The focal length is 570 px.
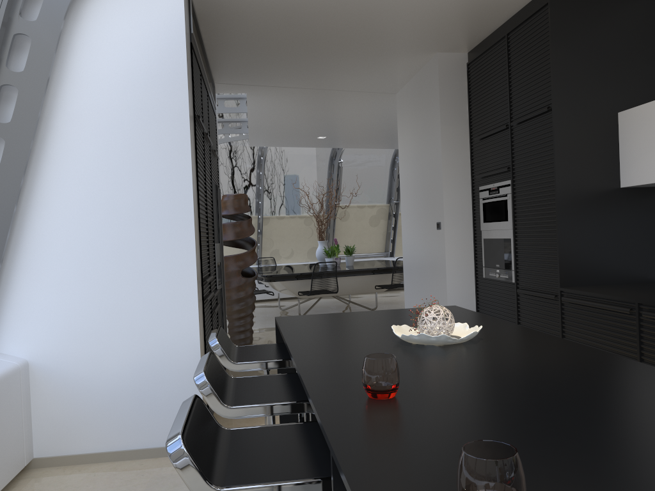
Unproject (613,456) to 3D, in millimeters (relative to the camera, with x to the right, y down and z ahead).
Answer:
(515, 380, 1022)

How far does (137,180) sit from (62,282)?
738 mm

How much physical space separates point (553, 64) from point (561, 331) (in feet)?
5.92

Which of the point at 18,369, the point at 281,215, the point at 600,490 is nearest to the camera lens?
the point at 600,490

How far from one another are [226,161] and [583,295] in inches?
334

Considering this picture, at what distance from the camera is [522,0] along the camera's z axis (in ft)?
13.4

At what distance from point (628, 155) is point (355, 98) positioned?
3614 mm

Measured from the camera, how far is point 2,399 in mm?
2932

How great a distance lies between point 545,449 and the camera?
1064 millimetres

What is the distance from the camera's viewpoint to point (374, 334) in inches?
92.8

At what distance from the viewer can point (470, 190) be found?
5231 mm

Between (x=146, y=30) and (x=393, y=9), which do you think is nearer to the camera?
(x=146, y=30)

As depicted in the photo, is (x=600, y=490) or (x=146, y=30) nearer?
(x=600, y=490)

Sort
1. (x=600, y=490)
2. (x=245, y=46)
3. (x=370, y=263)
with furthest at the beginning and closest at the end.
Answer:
(x=370, y=263)
(x=245, y=46)
(x=600, y=490)

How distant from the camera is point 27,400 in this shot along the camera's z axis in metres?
3.24

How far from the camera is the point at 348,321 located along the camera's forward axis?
8.97ft

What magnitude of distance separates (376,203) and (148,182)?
31.0 ft

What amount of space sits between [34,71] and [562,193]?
3.36m

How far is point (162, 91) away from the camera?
11.0 ft

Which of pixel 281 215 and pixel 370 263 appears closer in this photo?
pixel 370 263

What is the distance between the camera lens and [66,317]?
3.31 metres

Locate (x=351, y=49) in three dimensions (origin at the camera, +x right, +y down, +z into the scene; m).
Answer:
(0.21, -1.72, 4.98)

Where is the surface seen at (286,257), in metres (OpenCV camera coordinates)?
(-0.86, 0.25, 12.04)
